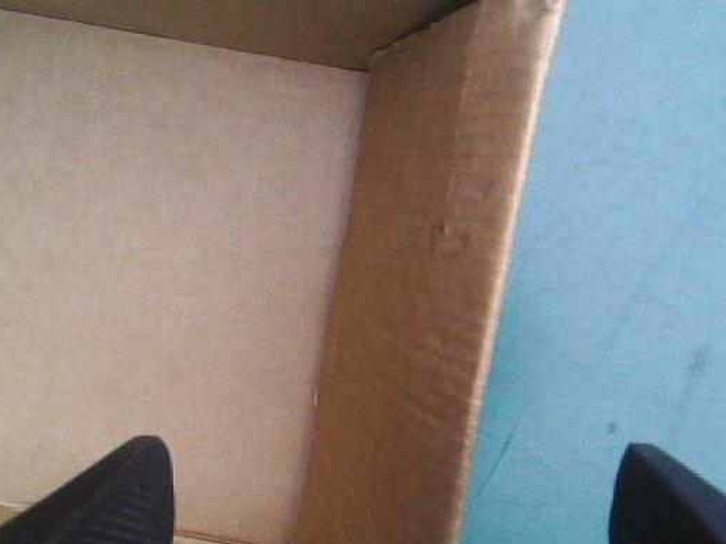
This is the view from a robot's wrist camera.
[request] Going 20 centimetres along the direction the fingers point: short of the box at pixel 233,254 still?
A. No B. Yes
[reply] A.
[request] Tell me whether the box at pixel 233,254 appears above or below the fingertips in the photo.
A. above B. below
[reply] A.
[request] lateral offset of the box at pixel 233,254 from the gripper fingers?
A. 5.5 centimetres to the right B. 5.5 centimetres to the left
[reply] B.
